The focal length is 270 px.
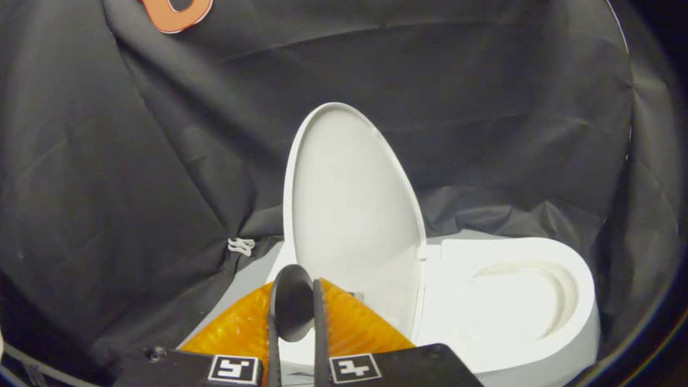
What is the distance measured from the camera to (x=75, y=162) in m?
0.488

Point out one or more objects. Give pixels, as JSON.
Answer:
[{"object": "seat", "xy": [521, 292]}, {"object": "raised toilet lid", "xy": [354, 210]}]

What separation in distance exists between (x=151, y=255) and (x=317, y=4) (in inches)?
42.51

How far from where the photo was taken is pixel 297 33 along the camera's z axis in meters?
0.601

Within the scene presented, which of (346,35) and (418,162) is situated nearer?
(346,35)

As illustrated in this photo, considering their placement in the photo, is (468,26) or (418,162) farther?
(418,162)

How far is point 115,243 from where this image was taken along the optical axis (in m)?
0.632

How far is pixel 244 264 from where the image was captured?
982 mm

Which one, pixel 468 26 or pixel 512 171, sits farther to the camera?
pixel 512 171

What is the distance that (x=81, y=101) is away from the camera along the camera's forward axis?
46.2cm

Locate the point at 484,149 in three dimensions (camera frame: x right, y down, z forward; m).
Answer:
(0.469, -0.155, 0.780)

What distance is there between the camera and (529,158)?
29.94 inches

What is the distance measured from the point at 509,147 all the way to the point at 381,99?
0.471 m

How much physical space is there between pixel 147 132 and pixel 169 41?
0.382m

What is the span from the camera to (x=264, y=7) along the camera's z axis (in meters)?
0.542

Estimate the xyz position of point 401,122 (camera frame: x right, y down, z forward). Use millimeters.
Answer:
(178, -240, 762)

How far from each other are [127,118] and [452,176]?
1.126 m

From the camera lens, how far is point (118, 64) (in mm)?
548
